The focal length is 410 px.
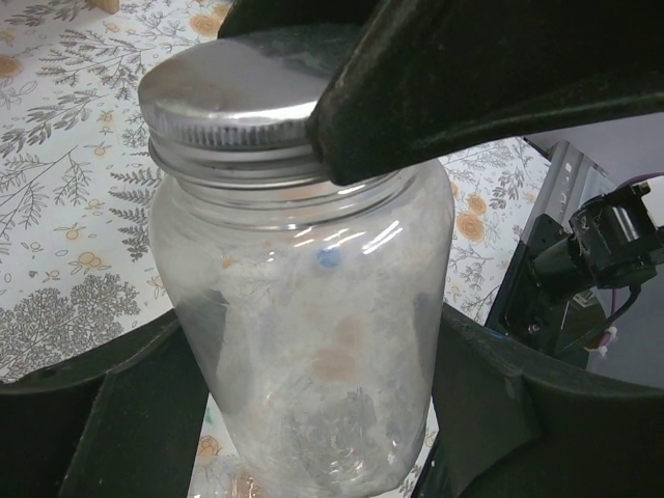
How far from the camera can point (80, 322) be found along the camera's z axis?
301mm

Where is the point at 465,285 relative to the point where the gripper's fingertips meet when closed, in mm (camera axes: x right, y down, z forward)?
(157, 18, 299)

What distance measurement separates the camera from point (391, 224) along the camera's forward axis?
0.076 meters

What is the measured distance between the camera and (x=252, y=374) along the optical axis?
92 mm

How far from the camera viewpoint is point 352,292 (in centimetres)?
7.9

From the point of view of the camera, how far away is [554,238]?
1.736 feet

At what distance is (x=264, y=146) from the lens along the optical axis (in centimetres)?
6.3

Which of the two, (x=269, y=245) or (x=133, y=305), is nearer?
(x=269, y=245)

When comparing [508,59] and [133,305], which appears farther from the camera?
[133,305]

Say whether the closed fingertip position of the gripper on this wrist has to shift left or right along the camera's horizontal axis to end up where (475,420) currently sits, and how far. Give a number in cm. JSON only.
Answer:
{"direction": "right", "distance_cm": 3.6}

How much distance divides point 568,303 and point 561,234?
0.101 metres

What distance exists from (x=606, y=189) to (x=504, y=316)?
369 mm

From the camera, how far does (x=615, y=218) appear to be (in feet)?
1.242

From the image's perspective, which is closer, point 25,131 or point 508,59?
point 508,59

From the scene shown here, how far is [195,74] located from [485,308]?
1.411 ft

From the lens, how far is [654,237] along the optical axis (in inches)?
13.94

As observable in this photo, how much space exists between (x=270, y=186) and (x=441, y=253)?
40 millimetres

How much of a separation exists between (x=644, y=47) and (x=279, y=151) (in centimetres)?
6.2

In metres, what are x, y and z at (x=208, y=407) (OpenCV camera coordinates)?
(-0.087, 0.116, 0.305)

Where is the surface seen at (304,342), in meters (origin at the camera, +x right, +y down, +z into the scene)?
(-0.004, 0.019, 0.085)

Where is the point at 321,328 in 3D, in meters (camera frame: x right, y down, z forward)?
(-0.001, 0.015, 0.083)

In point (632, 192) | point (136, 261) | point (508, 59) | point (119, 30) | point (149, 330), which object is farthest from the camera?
point (119, 30)

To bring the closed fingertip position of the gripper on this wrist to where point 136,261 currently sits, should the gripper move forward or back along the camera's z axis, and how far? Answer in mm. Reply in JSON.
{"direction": "forward", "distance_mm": 186}

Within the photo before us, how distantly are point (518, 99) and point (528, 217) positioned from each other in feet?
1.759

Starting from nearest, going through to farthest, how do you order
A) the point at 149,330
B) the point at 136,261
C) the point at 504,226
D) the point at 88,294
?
the point at 149,330
the point at 88,294
the point at 136,261
the point at 504,226

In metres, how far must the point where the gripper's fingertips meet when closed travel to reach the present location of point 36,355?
0.246

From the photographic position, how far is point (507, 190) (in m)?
0.552
